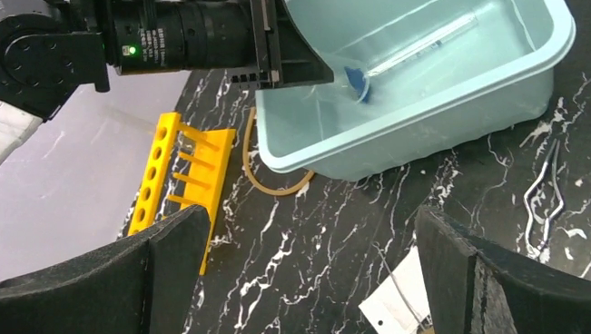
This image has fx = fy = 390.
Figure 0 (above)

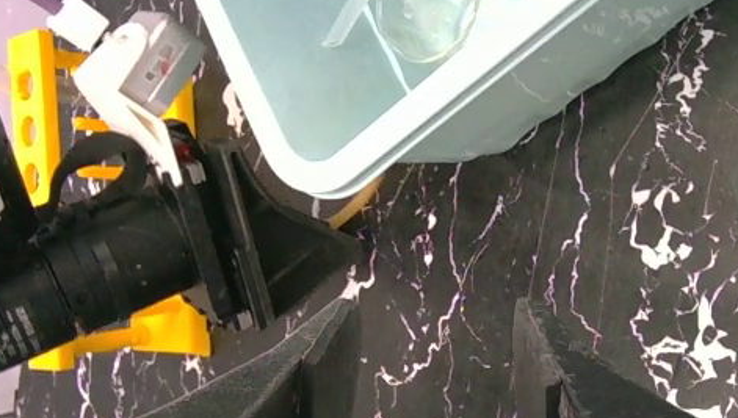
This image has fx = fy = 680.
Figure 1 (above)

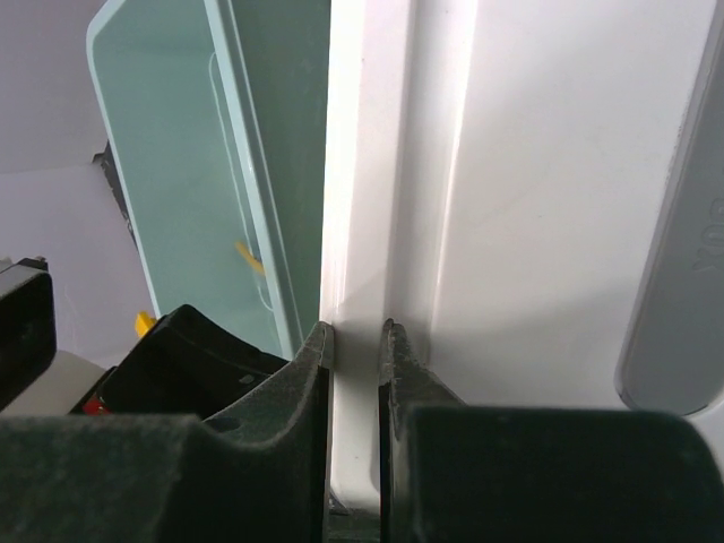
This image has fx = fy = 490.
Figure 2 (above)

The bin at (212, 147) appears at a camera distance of 0.490 meters.
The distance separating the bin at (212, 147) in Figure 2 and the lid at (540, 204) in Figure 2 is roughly 0.417 meters.
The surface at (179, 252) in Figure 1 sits 0.341 meters from the camera.
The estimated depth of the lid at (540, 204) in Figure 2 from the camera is 0.137 meters.
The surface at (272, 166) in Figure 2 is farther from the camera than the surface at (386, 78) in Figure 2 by 0.177 meters.
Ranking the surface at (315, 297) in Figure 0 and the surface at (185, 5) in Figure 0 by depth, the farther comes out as the surface at (315, 297) in Figure 0.
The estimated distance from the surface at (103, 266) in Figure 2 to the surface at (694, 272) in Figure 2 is 0.918 meters.
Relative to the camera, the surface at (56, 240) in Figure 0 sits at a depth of 0.773 meters.
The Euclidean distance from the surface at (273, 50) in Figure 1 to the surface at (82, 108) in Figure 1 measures 0.284 meters.
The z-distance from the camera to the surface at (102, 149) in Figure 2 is 0.903 meters.
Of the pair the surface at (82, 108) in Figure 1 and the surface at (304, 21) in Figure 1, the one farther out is the surface at (82, 108) in Figure 1.
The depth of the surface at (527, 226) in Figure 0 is 0.362 meters.
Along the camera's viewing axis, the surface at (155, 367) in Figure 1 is 0.566 meters out.
